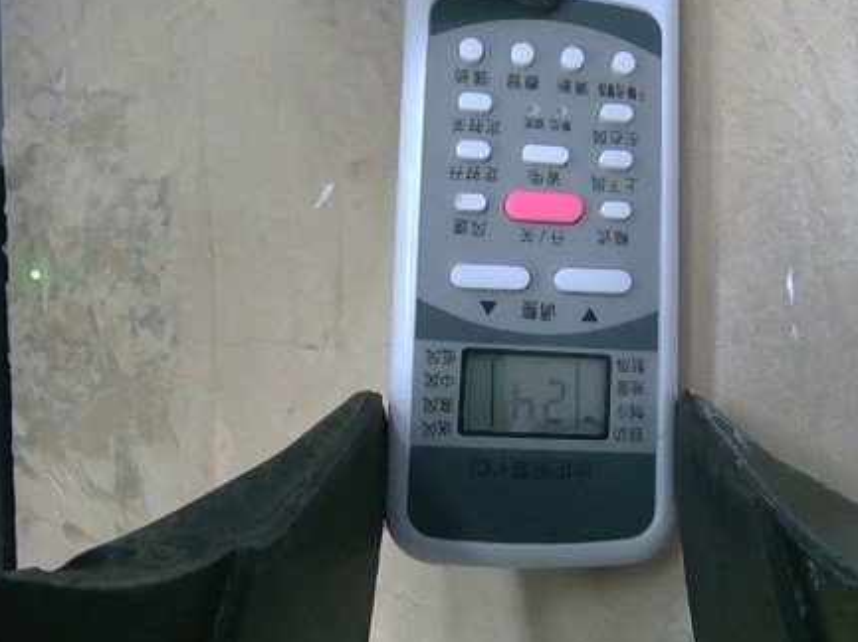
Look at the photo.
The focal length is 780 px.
Along its longest axis, how long is the white remote control at column 536, row 270 in centimeters? Digits only.
Answer:
10.2
Width across the white remote control at column 536, row 270, please. Answer in centimeters. Digits only.
Answer:
5.1
i need the depth for the white remote control at column 536, row 270
Answer in centimeters. Digits only.
Answer:
14.2
